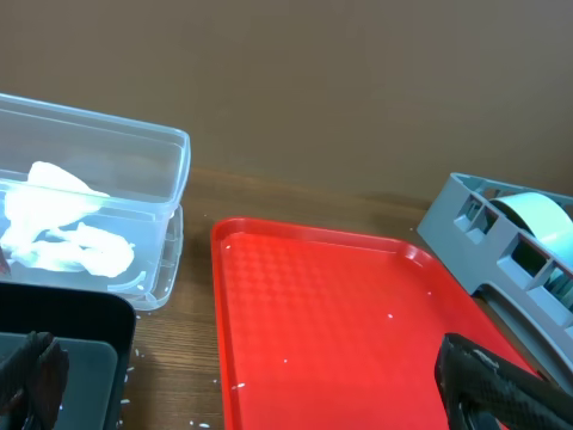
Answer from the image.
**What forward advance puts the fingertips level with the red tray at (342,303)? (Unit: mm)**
~247 mm

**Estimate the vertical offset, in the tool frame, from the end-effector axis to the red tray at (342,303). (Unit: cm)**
18.4 cm down

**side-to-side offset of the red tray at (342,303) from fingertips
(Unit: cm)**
9.4 cm right

